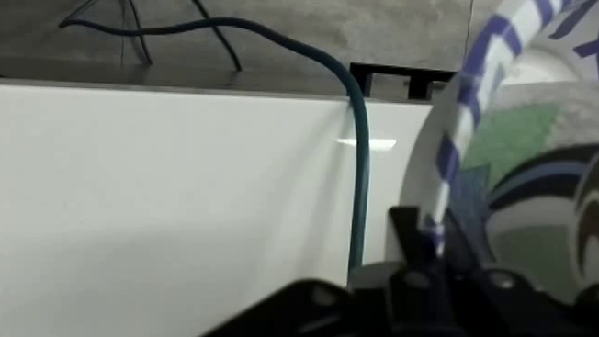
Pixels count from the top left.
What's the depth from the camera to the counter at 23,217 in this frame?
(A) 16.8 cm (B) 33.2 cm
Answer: B
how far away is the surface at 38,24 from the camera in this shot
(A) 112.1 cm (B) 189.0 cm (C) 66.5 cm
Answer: A
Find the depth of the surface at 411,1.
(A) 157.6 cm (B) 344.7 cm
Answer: A
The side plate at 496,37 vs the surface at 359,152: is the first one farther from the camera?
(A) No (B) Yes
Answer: A
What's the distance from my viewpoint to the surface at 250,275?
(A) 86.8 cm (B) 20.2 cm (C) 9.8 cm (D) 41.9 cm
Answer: D
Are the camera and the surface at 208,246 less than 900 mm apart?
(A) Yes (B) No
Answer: A
